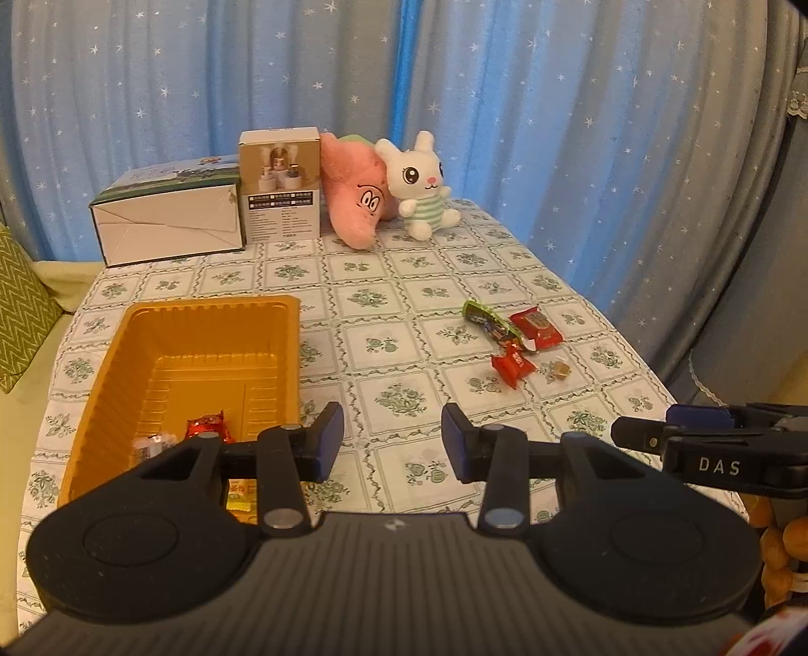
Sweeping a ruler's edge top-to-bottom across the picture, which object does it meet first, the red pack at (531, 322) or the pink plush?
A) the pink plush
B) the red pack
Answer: A) the pink plush
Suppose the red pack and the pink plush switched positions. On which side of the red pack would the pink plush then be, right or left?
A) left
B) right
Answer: B) right
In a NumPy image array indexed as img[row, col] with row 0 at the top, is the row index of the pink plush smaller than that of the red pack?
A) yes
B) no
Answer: A) yes
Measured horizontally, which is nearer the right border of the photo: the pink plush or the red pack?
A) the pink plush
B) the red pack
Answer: B) the red pack
